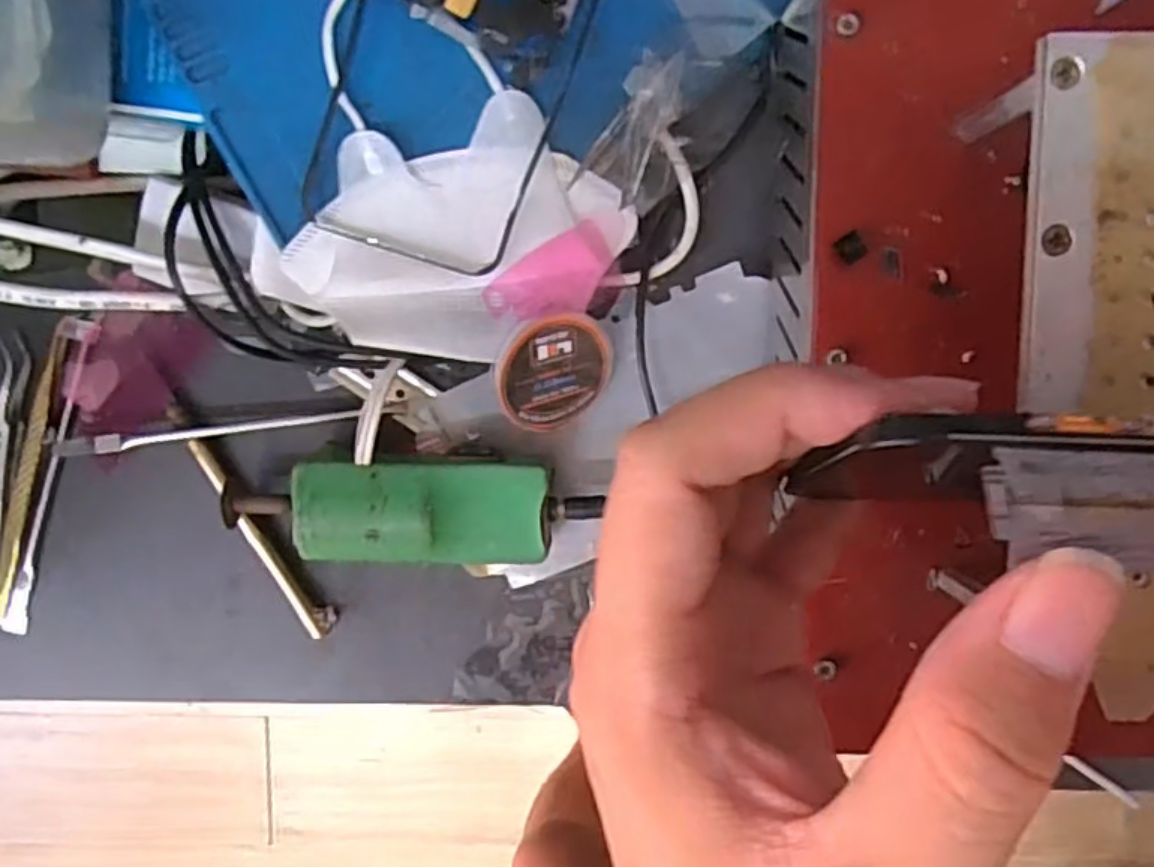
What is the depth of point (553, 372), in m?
0.324
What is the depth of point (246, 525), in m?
0.350
